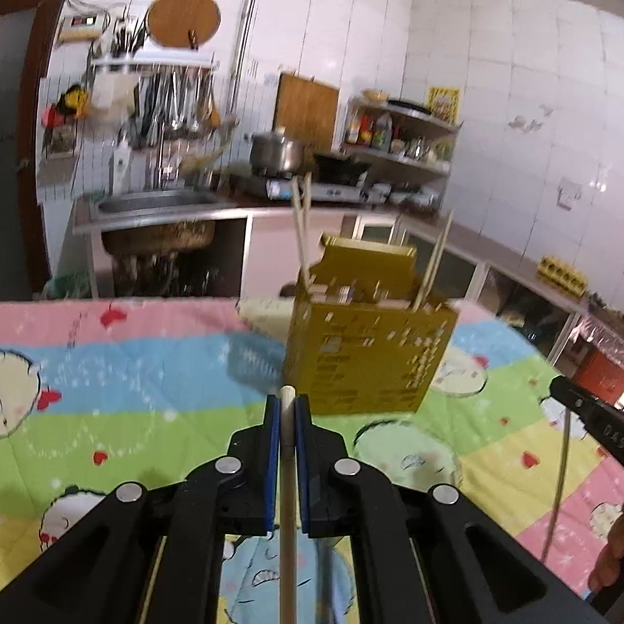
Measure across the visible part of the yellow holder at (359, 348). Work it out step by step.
Actual span ~ 17.9 cm
Edges: (359, 412), (385, 244)
Apparent span = sqrt((385 - 359)**2 + (412 - 244)**2) = 170 px
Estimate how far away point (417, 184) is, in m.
1.95
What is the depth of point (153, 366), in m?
0.33
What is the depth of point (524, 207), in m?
1.41
